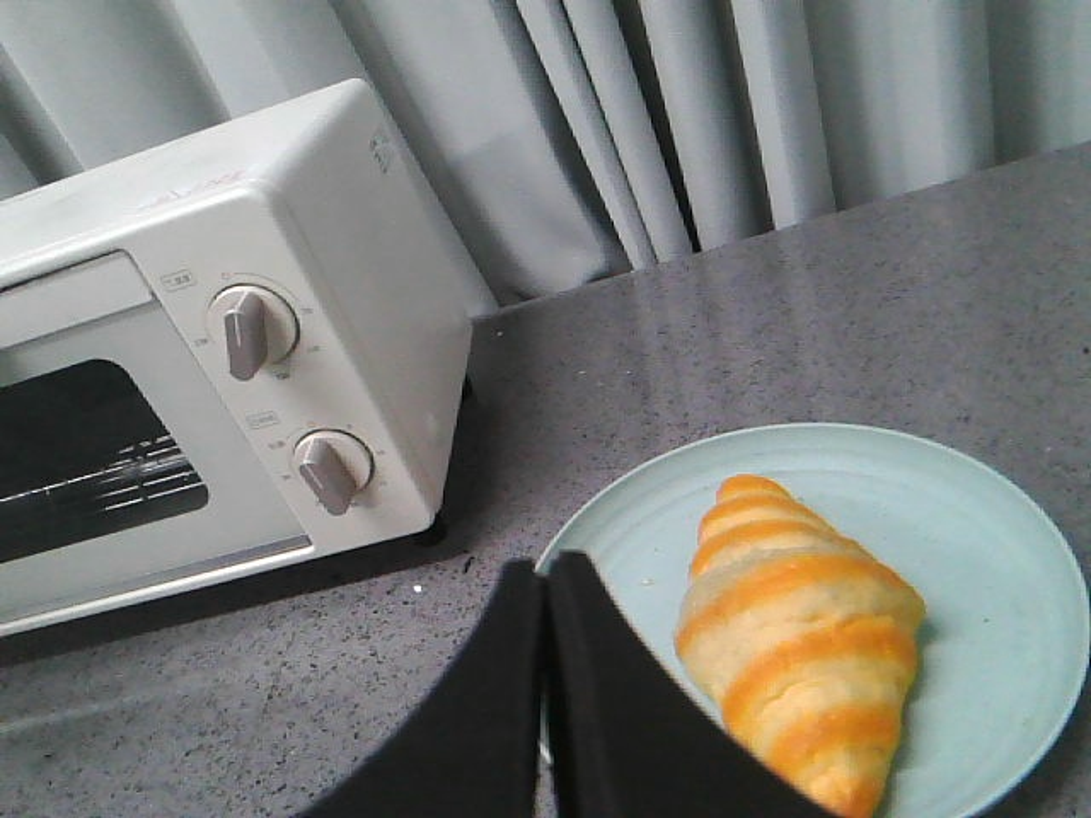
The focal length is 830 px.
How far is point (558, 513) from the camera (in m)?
0.436
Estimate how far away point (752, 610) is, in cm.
27.9
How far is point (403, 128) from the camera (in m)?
0.638
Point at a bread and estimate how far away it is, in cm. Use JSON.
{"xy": [796, 626], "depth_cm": 27.1}
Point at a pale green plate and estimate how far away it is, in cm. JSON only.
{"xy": [994, 570], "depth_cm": 31.0}
